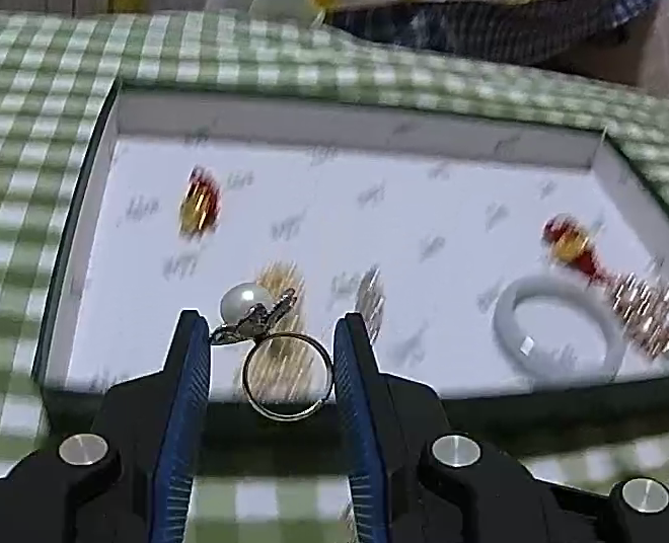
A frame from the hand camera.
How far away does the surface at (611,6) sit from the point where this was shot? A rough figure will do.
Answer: 133 centimetres.
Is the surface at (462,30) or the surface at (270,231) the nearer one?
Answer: The surface at (270,231).
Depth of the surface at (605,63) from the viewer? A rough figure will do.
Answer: 172 centimetres.
